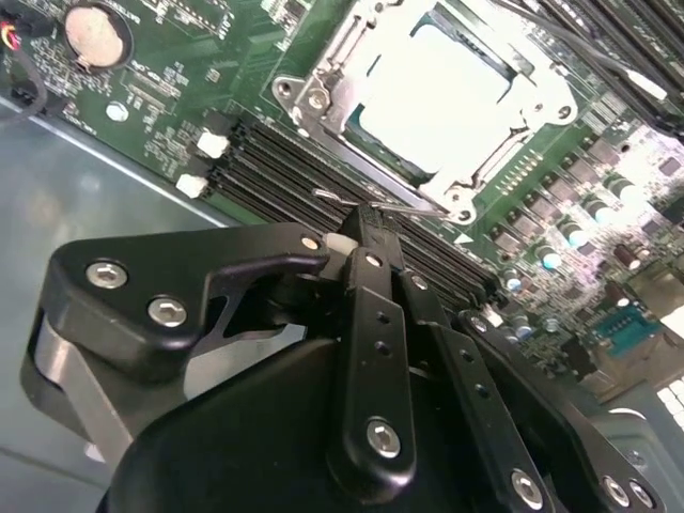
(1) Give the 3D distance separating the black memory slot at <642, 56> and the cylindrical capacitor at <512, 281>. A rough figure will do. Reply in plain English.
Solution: Measured point to point, the black memory slot at <642, 56> and the cylindrical capacitor at <512, 281> are 4in apart.
